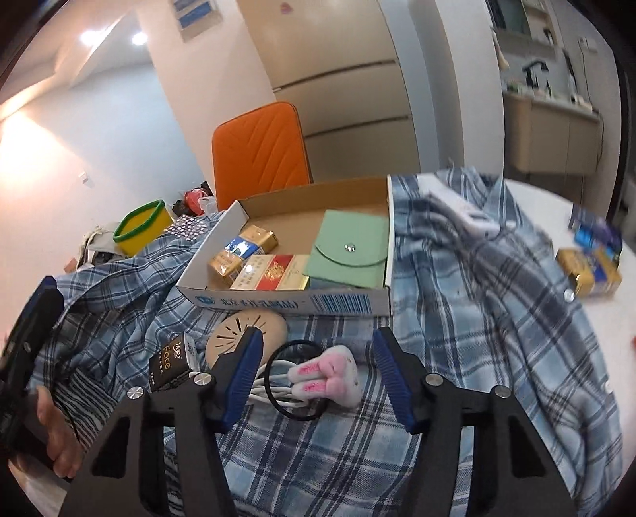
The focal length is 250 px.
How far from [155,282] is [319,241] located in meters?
0.26

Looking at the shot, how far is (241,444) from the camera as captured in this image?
147 millimetres

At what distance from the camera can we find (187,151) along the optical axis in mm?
2802

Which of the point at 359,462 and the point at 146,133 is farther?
the point at 146,133

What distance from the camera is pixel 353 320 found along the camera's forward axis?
0.21 meters

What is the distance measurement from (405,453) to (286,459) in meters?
0.08

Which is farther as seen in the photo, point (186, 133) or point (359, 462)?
point (186, 133)

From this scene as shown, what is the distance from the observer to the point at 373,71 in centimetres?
69.7

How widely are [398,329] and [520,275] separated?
11.5 centimetres

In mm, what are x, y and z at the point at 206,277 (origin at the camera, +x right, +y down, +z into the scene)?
(-151, 12, 307)

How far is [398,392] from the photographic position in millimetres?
78

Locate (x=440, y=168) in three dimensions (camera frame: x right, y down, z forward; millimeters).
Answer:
(813, -665, 1384)

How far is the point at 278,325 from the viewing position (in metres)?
0.20

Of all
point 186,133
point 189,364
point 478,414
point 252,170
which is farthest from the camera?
point 186,133

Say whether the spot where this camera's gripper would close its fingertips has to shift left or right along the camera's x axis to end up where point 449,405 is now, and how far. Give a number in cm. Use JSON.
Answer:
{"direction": "right", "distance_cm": 3.9}

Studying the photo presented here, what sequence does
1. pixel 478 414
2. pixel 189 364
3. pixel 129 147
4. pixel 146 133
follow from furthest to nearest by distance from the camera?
pixel 146 133 → pixel 129 147 → pixel 189 364 → pixel 478 414

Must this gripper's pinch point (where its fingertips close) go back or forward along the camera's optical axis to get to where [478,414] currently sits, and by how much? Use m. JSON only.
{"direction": "back", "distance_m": 0.073}

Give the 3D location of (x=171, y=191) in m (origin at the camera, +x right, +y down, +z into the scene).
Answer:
(-1.975, -1.029, 2.748)

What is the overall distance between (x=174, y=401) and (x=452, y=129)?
1.38 meters

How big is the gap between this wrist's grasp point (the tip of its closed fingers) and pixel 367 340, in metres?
0.06

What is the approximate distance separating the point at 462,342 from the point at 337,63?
3.275 feet

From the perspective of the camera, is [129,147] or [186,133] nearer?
[186,133]

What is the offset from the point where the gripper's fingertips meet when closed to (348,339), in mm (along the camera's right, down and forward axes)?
(24, 21, 64)

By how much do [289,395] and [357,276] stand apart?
112 mm

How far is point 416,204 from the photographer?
0.29 metres

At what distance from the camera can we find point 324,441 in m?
0.14

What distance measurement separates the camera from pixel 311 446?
0.447ft
